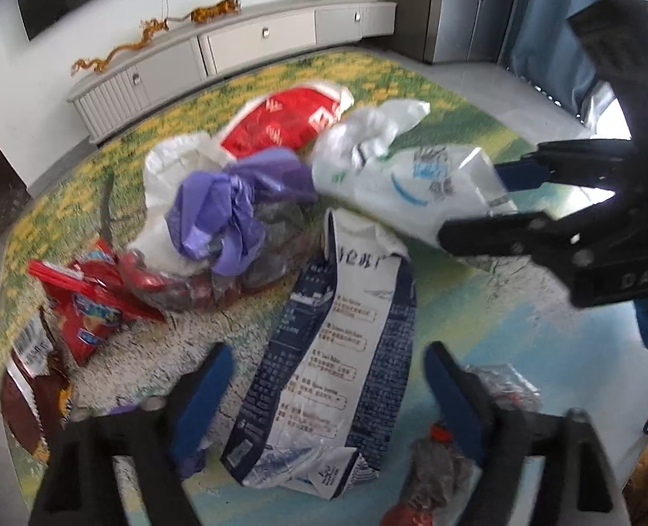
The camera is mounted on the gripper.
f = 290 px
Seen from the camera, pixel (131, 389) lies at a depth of 5.0 in.
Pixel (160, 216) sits 7.0 in from the camera.
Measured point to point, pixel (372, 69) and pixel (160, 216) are 12.2 in apart.
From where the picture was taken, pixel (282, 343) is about 5.3 in away.
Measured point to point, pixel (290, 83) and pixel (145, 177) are 8.2 in apart.
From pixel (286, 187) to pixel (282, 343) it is 3.3 in.
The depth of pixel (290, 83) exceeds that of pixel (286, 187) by 5.3 in.
